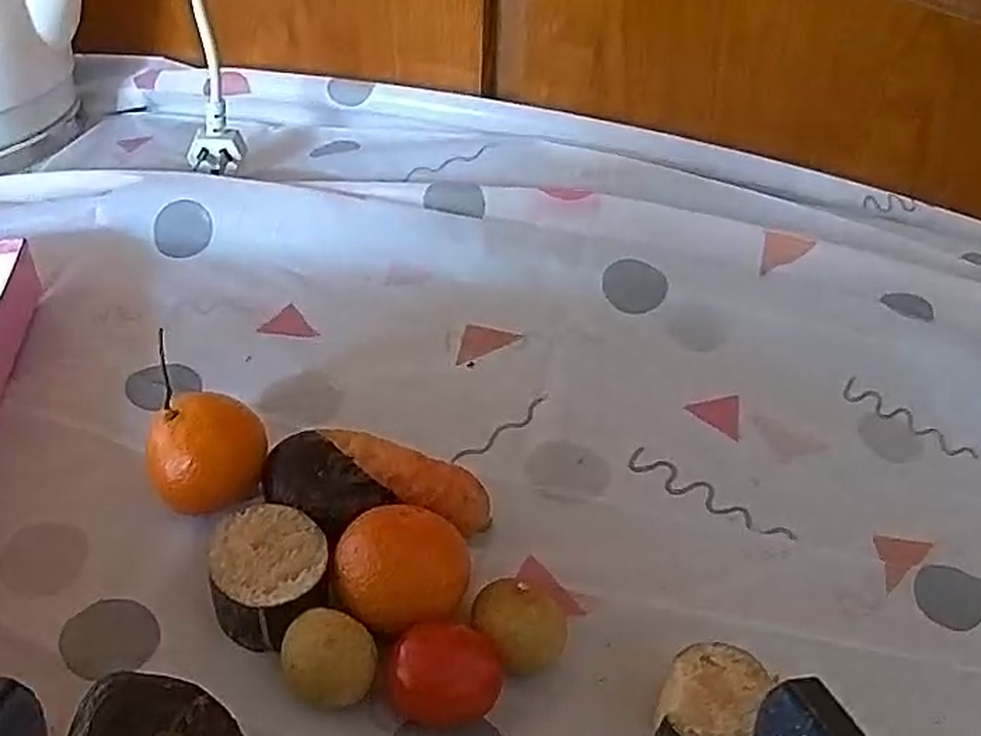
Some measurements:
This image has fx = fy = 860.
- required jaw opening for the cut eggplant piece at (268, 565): 3.2 centimetres
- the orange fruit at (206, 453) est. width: 3.9 centimetres
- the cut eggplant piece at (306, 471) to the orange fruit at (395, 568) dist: 5.1 centimetres
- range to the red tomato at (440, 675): 21.7 centimetres
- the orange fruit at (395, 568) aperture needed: 3.8 centimetres
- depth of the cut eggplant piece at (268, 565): 23.6 centimetres
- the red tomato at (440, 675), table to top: 1.9 centimetres
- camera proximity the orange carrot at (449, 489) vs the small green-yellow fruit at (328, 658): The small green-yellow fruit
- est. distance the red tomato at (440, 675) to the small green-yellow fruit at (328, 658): 3.0 centimetres
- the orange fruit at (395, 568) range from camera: 23.4 centimetres
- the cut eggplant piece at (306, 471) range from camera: 26.9 centimetres
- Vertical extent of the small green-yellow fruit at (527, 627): 1.8 centimetres
